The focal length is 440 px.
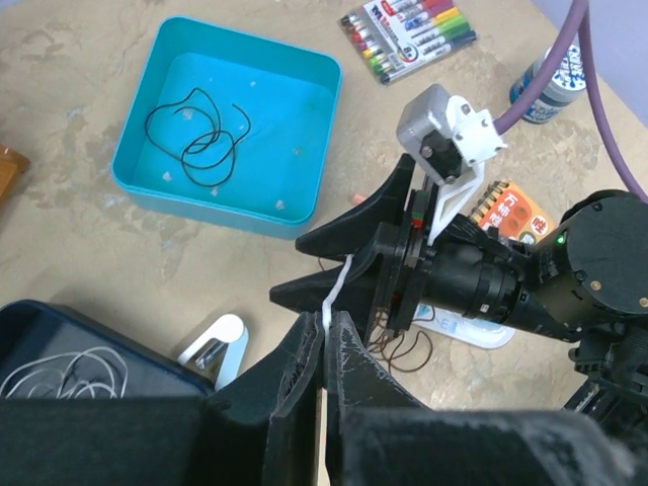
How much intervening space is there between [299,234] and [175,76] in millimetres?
221

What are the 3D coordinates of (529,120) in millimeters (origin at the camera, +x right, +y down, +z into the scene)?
(251, -149, 518)

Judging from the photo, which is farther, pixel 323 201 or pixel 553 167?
pixel 553 167

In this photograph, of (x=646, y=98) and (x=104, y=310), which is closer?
(x=104, y=310)

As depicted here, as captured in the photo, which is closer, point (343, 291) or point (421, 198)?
point (421, 198)

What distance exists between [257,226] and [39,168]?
8.77 inches

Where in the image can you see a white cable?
(336,286)

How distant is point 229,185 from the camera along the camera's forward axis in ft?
1.501

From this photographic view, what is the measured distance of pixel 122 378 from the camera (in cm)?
40.5

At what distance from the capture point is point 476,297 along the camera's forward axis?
25.0 cm

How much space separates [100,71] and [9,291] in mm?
238

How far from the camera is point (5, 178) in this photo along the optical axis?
41.2 cm

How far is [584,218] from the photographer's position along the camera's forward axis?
19.3cm

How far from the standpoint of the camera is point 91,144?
45.3cm

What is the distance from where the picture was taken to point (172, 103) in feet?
1.527

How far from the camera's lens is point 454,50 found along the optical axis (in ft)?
1.712

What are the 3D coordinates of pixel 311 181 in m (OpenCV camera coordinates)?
(-0.013, -0.065, 0.468)

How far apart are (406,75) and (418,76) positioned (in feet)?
0.055
